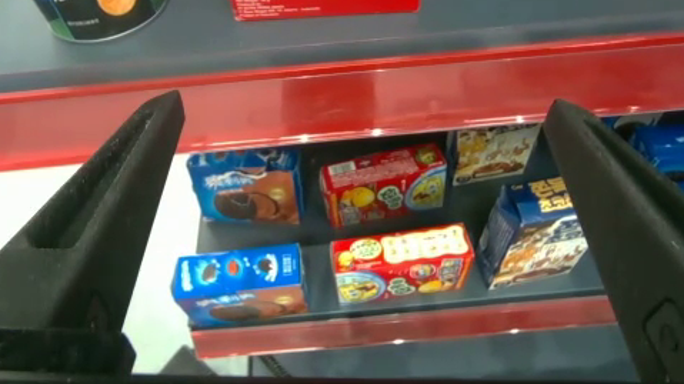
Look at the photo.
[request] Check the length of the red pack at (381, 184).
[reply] 14.7 cm.
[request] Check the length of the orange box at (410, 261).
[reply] 14.3 cm.
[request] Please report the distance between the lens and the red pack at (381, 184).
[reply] 56.2 cm.
